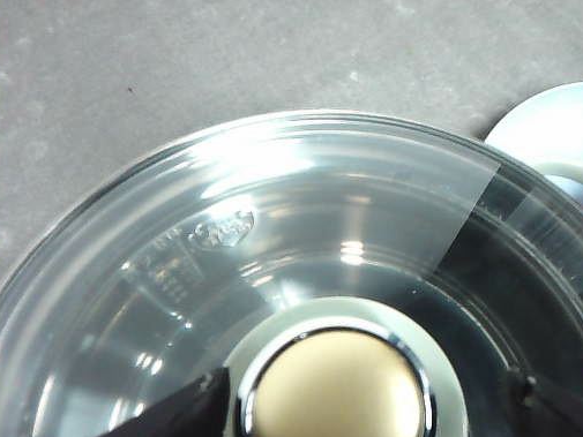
The lid at x=268, y=235 relative to the end effector axis, up/down, as seen from the wrist camera? Tell me briefly. -> A correction of 0.012 metres up.
The lid at x=268, y=235 — how far ahead of the fingertips along the approach axis? Tell me briefly. -> About 0.093 metres, forward only.
How far to the left or right of where the gripper is pointing is the lid at x=268, y=235? Tell me briefly. -> Around 0.041 metres left.
